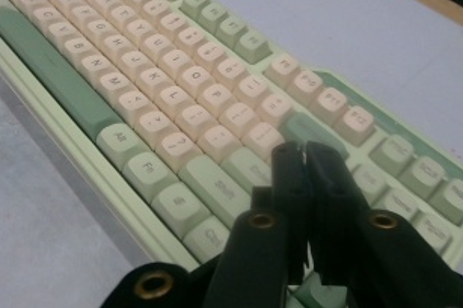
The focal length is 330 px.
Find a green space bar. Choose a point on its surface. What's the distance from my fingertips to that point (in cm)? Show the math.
Where the fingertips would meet: at (301, 179), depth ≈ 11.2 cm
Green space bar: at (91, 110), depth ≈ 16.8 cm
Forward = object depth - fingertip depth = 16.8 - 11.2 = 5.6 cm
Right of the fingertips ≈ -10.4 cm
Down from the fingertips ≈ -3.2 cm
Total distance = √(forward² + right² + down²) = √(5.6² + (-10.4)² + (-3.2)²) = 12.2 cm
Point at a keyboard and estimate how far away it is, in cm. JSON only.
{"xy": [166, 94], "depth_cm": 18.1}
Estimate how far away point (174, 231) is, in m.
0.15
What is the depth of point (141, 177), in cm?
15.1
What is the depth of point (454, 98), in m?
0.28
